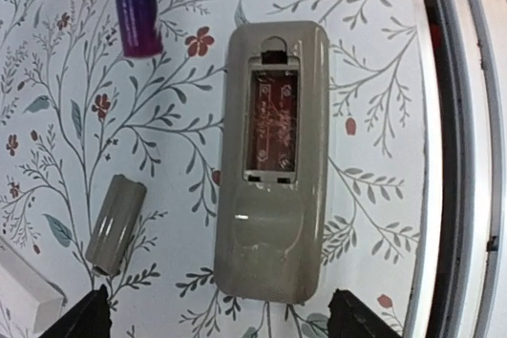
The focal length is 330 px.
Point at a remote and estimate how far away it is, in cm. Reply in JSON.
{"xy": [271, 235], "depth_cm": 13.2}
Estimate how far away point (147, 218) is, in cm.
17.6
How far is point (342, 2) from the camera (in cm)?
15.6
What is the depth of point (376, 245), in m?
0.136
